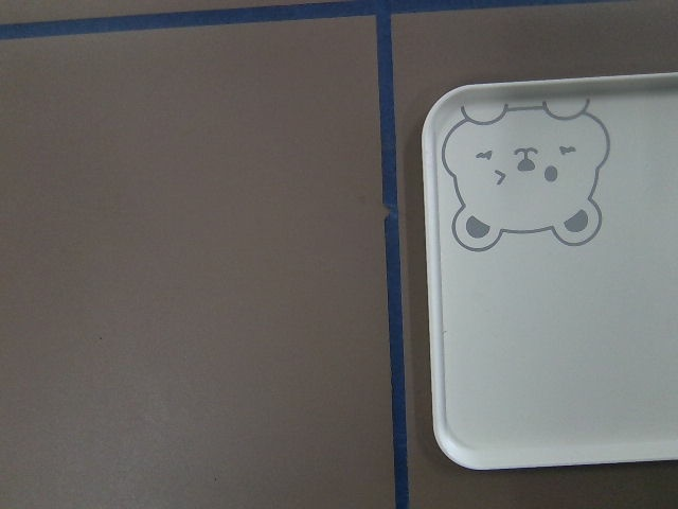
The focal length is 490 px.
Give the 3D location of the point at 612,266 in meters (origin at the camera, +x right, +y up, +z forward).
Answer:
(0.190, -0.006, 0.342)

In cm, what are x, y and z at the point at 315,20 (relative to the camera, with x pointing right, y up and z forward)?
(-1.6, 15.9, 33.0)

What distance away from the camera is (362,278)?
1.146 ft

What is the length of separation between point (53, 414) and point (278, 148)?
0.845 feet

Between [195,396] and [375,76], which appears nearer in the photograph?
[375,76]

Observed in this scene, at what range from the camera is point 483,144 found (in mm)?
335

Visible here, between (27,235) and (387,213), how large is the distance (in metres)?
0.257

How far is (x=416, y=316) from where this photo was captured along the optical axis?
351mm

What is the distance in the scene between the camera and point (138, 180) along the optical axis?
345 millimetres

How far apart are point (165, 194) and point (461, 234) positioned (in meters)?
0.209

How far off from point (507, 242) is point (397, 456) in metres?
0.174

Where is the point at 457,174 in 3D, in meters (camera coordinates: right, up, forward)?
(0.081, 0.057, 0.338)

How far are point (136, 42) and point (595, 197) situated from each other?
331 millimetres

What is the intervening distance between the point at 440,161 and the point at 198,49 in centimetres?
18.1

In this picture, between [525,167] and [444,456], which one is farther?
[444,456]

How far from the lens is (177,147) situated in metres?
0.342

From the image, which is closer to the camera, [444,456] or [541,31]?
[541,31]

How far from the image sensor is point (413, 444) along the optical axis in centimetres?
36.1

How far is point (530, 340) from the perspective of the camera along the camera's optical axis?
1.143ft

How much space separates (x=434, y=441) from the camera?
360mm

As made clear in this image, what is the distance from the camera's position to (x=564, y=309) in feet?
1.134
